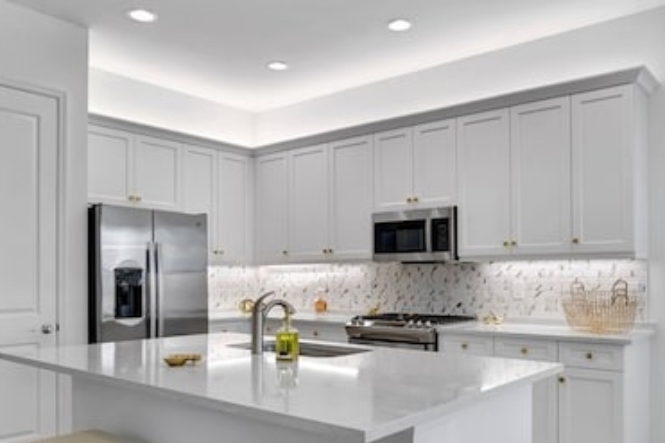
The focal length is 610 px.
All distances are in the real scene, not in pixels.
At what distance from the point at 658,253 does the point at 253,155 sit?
3611 millimetres

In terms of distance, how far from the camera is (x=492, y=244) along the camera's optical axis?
4.10m

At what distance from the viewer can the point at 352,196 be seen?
503 centimetres

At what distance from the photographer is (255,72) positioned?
205 inches

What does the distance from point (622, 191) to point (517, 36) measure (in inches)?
56.7

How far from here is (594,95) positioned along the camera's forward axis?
372 centimetres

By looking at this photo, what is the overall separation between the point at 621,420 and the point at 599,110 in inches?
71.9

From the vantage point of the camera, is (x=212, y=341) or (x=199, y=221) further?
(x=199, y=221)

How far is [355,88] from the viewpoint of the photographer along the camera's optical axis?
5.60m

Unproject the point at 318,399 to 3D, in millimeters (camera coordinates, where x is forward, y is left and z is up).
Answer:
(1670, 39, -497)

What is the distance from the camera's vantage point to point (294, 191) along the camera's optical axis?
216 inches

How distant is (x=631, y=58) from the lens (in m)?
3.98

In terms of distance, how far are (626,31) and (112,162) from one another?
3.72 meters

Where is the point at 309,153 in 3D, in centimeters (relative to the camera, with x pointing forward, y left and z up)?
(540, 19, 58)

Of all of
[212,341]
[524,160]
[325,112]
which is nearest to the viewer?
[212,341]

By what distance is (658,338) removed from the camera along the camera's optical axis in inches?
146

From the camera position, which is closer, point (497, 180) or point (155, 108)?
point (497, 180)

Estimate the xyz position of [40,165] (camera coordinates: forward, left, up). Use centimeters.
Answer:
(403, 185, 34)

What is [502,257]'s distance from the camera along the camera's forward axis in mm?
4060

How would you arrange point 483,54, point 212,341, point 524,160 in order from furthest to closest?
point 483,54
point 524,160
point 212,341

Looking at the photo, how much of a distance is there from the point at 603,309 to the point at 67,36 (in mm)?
3853

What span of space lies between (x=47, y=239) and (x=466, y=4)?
3040mm

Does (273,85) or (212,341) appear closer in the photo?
(212,341)
